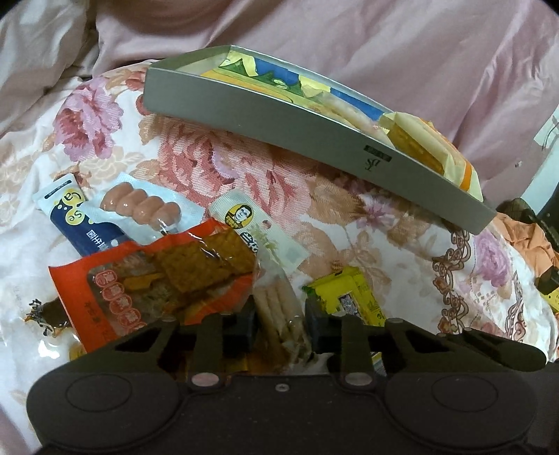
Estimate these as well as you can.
A string stretched from the spot at (185, 313) to the spot at (475, 179) would measure 294 mm.
From the viewpoint of this photo, the spot at (185, 313) is 126 mm away.
As the crow flies, the spot at (443, 127) to the spot at (169, 303) is 670 mm.
Of the spot at (169, 303) and the spot at (246, 282), nearest the camera position is the spot at (169, 303).
The spot at (166, 313) lies at a distance from the spot at (246, 282) of about 57 mm.
